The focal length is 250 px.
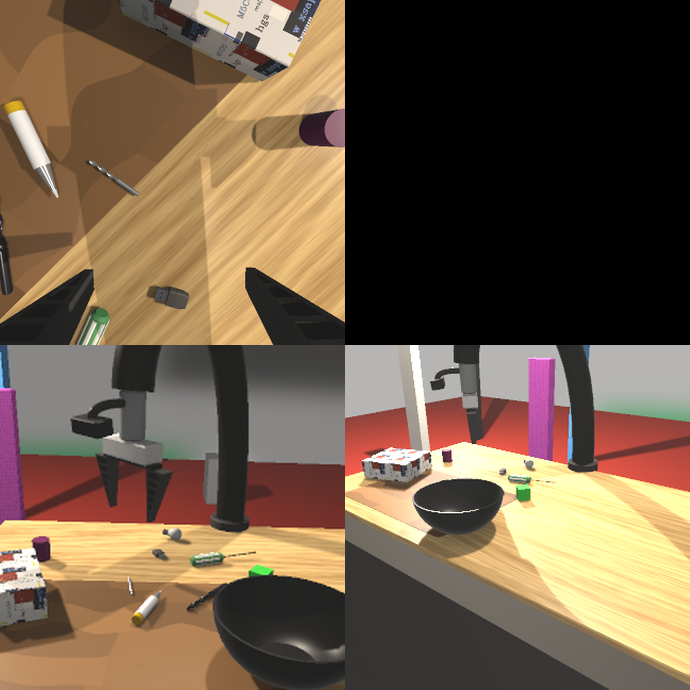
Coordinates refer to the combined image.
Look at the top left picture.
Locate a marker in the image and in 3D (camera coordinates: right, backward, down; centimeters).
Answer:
(30, 142), at (-12.4, -21.9, -2.6)

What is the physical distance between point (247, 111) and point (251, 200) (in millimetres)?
87

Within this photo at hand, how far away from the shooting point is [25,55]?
22.4 cm

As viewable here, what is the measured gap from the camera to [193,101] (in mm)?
237

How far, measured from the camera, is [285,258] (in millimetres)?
264

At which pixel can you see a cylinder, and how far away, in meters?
(330, 128), 0.210 meters

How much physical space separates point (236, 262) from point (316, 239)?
0.273 ft

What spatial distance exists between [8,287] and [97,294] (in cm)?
8.5

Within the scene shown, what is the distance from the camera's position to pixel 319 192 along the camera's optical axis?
0.257 m

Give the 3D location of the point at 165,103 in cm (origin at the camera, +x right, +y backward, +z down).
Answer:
(-0.7, -23.6, -6.4)

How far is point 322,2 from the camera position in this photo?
23.3cm

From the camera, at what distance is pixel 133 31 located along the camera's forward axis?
226 millimetres

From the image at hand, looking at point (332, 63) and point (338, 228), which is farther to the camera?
point (338, 228)

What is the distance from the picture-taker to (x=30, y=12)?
21.9 cm

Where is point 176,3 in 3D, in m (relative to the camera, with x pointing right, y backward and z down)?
(0.003, -0.178, -0.118)

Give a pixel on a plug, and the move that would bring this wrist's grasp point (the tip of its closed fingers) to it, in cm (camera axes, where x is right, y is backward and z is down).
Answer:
(173, 297), offset (0.2, -10.6, 6.2)

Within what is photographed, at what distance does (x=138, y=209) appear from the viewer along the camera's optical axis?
249mm

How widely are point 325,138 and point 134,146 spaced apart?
163 millimetres
